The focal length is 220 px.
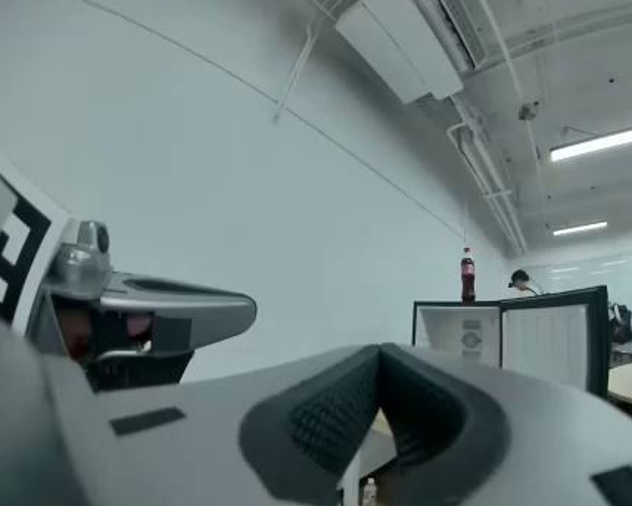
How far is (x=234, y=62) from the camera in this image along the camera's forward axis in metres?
0.937

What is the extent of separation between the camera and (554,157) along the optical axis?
136.0 centimetres

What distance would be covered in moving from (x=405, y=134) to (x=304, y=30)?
1.306 meters

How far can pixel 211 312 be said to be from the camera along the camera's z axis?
0.140 metres

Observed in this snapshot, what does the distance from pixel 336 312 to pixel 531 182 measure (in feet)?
15.127

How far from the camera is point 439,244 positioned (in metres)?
2.016

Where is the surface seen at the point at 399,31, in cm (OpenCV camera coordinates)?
(46.2, -147.5, 99.9)

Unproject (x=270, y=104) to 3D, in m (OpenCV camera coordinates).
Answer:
(-0.275, -0.768, 1.052)

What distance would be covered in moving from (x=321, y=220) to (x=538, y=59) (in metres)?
2.793

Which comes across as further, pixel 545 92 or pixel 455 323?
pixel 545 92

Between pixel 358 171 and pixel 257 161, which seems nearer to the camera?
pixel 257 161

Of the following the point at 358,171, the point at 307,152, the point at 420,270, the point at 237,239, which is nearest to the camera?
the point at 237,239

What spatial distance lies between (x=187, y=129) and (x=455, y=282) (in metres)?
2.639

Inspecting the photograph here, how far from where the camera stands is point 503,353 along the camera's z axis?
1.770 feet

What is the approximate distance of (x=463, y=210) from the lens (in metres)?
2.633

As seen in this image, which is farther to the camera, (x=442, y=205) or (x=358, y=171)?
(x=442, y=205)

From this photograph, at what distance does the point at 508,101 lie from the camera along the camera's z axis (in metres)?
1.674

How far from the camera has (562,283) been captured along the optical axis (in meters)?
3.266

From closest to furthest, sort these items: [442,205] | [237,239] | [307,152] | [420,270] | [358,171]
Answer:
[237,239] < [307,152] < [358,171] < [420,270] < [442,205]

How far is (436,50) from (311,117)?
103.4 cm

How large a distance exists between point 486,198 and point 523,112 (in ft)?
4.834

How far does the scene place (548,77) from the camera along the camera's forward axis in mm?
1119

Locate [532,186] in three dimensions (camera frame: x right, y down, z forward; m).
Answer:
(4.225, -1.290, 2.949)
